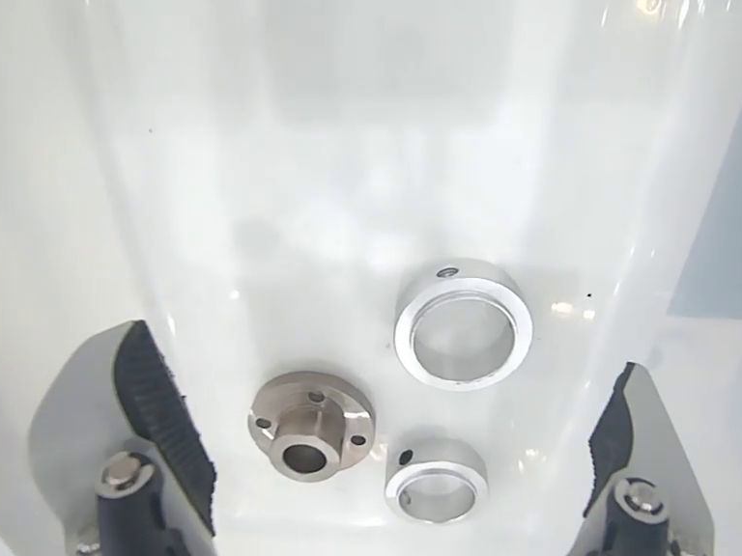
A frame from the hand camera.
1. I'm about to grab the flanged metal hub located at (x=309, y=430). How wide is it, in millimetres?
~46 mm.
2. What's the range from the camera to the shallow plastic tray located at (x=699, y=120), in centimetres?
~13.3 cm.
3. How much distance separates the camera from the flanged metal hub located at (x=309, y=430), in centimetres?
~18.3 cm.
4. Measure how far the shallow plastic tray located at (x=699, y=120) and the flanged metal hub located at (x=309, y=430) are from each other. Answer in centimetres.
~16.7 cm.
